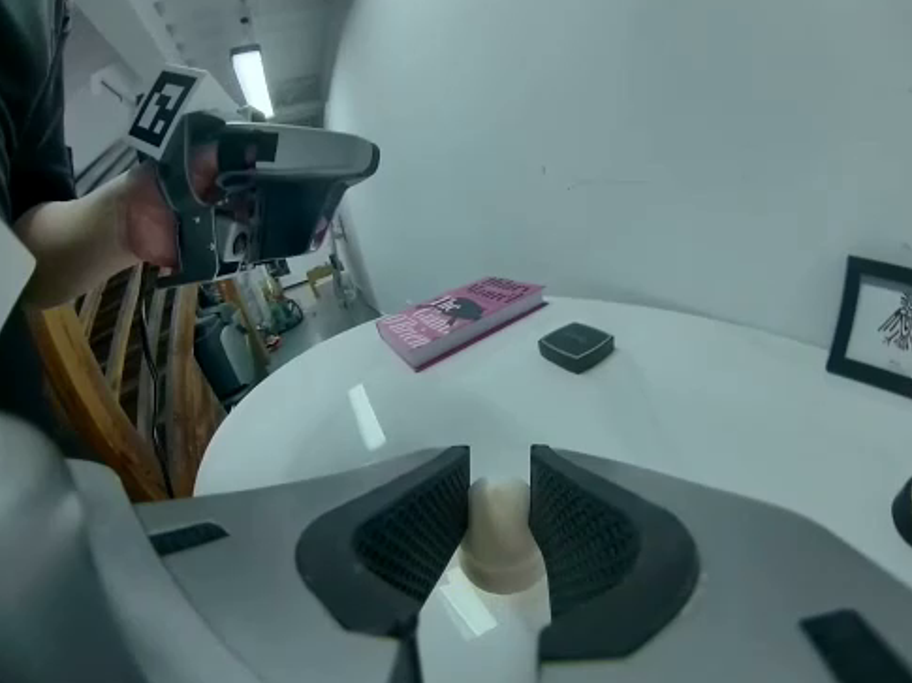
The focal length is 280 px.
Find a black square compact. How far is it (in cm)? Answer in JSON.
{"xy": [578, 345], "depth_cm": 30.1}
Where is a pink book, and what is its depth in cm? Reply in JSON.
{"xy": [461, 317], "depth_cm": 40.4}
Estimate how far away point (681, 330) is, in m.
0.32
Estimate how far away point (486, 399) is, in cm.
27.6
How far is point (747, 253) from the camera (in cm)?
26.1
